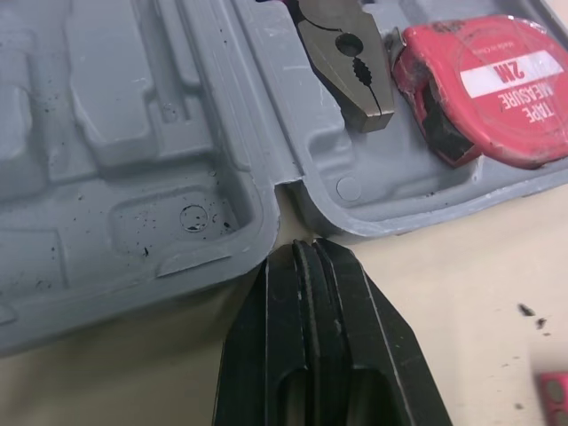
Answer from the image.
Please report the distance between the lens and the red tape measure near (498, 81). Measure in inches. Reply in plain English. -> The red tape measure near (498, 81) lies at roughly 4.4 in from the camera.
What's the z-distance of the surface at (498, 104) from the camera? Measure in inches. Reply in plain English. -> The range from the camera to the surface at (498, 104) is 4.3 in.
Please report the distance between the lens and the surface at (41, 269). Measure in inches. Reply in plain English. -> Relative to the camera, the surface at (41, 269) sits at a depth of 3.3 in.
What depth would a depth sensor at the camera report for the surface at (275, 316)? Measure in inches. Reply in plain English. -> The distance from the camera to the surface at (275, 316) comes out to 2.6 in.
